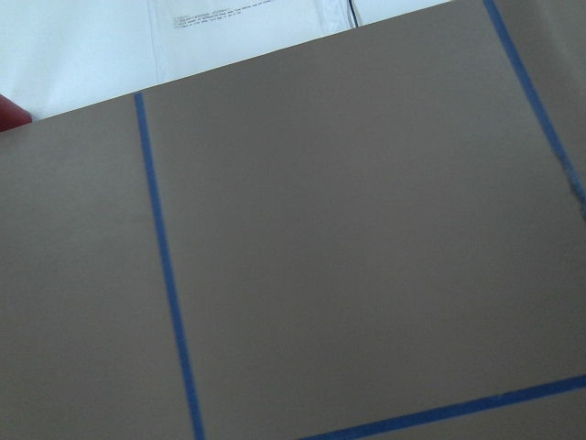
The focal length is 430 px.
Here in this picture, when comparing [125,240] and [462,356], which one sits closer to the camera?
[462,356]

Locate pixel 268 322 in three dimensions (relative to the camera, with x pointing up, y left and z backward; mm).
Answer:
(-95, 24, -408)

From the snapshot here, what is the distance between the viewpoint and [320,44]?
1.556 ft

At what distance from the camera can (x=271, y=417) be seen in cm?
38.7

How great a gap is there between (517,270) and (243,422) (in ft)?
0.94

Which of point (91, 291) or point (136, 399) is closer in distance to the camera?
point (136, 399)

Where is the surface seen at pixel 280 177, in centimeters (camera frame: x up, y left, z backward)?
(4.7, 1.3, -44.3)

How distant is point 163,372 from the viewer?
1.345 ft

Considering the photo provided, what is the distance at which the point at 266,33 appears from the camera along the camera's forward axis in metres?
0.60

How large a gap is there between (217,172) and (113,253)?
138 millimetres

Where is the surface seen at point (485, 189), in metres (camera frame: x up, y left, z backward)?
(0.032, -0.185, -0.409)

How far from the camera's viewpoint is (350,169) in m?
0.43

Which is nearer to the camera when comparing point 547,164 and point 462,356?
point 462,356

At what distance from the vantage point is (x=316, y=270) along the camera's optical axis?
413mm

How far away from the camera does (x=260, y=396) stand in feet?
1.29

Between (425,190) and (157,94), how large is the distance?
1.036 feet

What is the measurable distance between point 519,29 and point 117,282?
1.623 feet

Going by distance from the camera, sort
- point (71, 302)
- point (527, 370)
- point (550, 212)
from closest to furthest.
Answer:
point (527, 370) → point (550, 212) → point (71, 302)

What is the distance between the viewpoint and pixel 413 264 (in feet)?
1.32

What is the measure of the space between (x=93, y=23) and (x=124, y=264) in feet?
1.39

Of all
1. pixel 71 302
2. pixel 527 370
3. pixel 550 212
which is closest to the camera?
pixel 527 370

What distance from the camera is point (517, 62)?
43.6cm

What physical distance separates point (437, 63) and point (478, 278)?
8.92 inches
